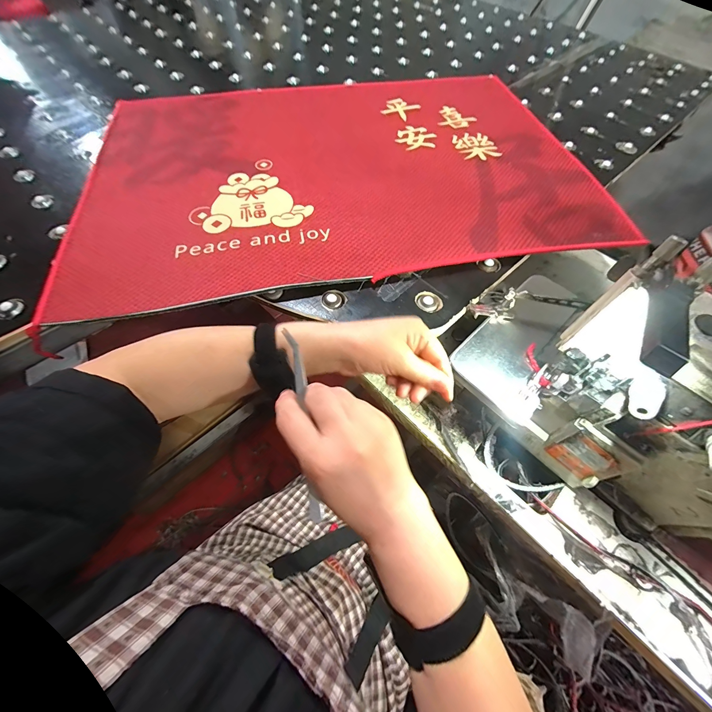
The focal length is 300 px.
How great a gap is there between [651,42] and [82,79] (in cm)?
193.1

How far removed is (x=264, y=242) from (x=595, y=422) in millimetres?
485

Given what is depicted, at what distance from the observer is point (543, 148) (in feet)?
1.97

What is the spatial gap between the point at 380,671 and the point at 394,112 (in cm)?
100.7

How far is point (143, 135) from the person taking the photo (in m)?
0.62

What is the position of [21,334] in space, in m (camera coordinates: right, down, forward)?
(-0.422, -0.027, 0.382)

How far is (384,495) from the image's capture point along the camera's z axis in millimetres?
214

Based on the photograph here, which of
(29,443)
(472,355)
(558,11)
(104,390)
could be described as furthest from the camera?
(558,11)

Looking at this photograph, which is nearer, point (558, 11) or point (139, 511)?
point (139, 511)

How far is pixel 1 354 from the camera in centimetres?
38.1

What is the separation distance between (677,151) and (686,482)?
5.716ft

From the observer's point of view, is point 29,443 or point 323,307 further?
point 323,307

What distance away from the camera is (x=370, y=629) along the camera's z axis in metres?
0.43

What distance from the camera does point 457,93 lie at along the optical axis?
715mm

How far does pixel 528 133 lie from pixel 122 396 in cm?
82.8

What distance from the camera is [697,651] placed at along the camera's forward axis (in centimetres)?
33.3

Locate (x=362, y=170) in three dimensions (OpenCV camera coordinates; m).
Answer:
(0.012, -0.340, 0.553)

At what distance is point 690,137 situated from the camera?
4.081 feet

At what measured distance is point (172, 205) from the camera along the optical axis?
49.2 centimetres

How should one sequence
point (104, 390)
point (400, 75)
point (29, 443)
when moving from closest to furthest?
point (29, 443), point (104, 390), point (400, 75)

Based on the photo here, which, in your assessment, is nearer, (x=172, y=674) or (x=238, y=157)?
(x=172, y=674)

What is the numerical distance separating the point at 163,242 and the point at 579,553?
0.70 metres

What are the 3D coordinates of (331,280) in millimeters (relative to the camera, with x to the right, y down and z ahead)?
(-34, -104, 417)
